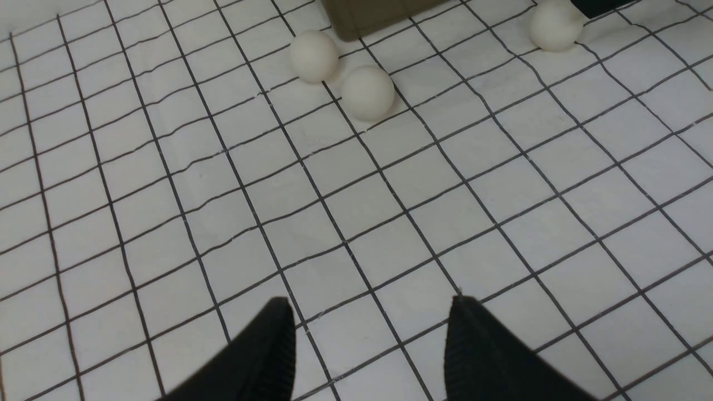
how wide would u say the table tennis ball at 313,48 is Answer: Approx. 3.8 centimetres.
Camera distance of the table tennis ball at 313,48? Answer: Approx. 39.8 centimetres.
